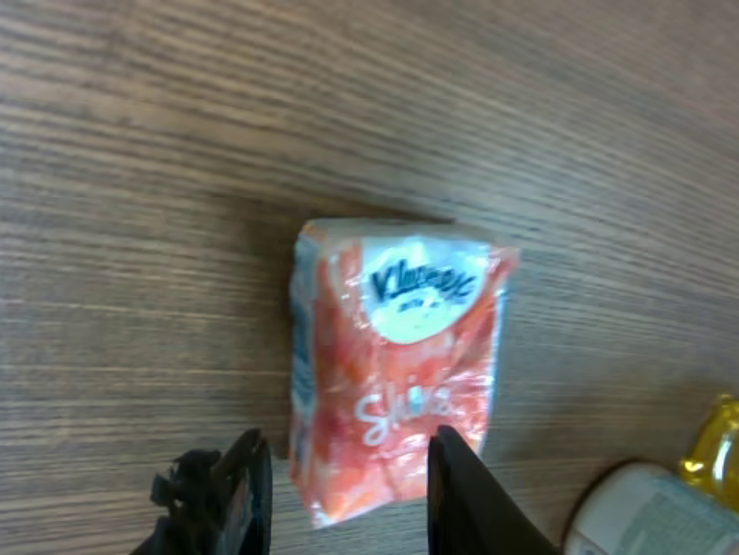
<question>quick check: pixel (71,526) or pixel (17,90) closer to cam? Answer in a sentence.</question>
<answer>Of pixel (71,526) and pixel (17,90), the one in front from the camera's view is pixel (17,90).</answer>
<question>Now find how far pixel (305,304) is from the tissue pack at (390,363). Answer in a sentence.</question>
<answer>The Euclidean distance from the tissue pack at (390,363) to pixel (305,304) measures 2.4 cm.</answer>
<question>Depth to pixel (285,159), please. Answer in a sentence.</question>
<answer>Pixel (285,159) sits 12.1 cm from the camera.</answer>
<question>What's the depth of the tissue pack at (390,363) in this frame? Answer in a sentence.</question>
<answer>In this image, the depth of the tissue pack at (390,363) is roughly 11.6 cm.</answer>
<question>what is distance of pixel (732,77) to the camera
Answer in a sentence.</question>
<answer>In this image, the depth of pixel (732,77) is roughly 19.0 cm.</answer>
